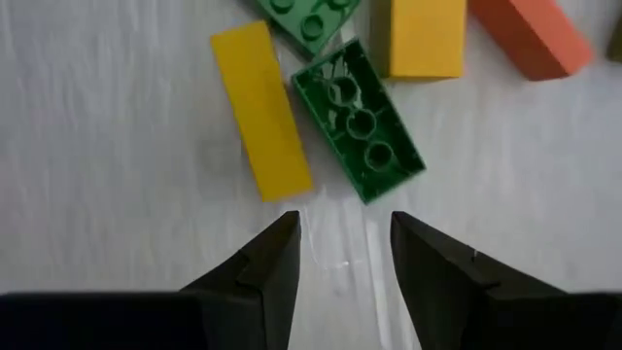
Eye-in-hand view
If this image were shown on a transparent display and viewed from its front, is the yellow long block located at (259, 110) to the right or left of the green long block located at (359, 119)?
Left

Suppose the yellow long block located at (259, 110) and the green long block located at (359, 119) swapped positions. From the camera's view, which side of the yellow long block located at (259, 110) would the green long block located at (359, 119) sit on, right or left?
Left

